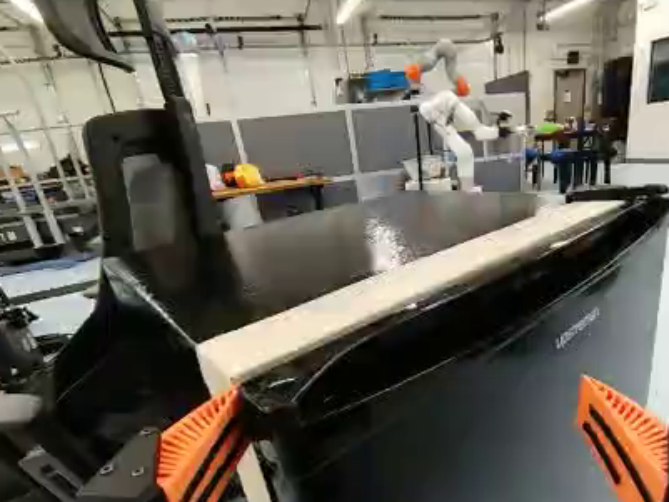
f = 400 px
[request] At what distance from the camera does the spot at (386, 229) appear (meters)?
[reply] 0.403 m
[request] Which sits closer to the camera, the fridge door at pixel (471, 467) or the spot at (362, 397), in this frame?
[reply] The spot at (362, 397)
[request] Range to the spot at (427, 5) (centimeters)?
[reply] 655.9 cm
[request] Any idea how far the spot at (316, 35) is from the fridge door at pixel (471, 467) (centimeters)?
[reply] 724.6 cm
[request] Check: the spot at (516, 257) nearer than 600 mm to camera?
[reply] Yes
